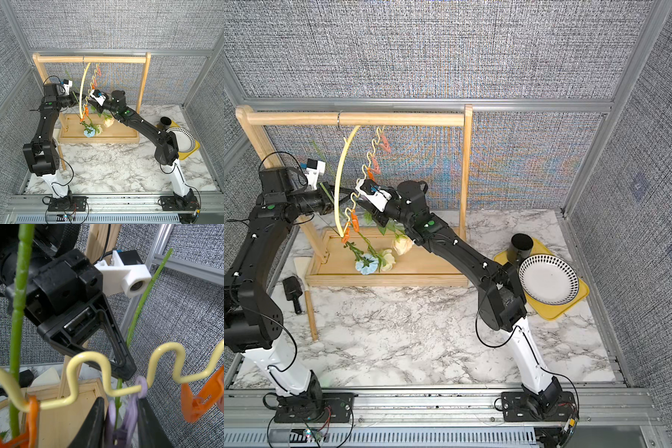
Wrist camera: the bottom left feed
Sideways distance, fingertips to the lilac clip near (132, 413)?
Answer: 0.8 centimetres right
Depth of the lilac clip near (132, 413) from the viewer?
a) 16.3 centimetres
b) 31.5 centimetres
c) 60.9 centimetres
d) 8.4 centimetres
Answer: d
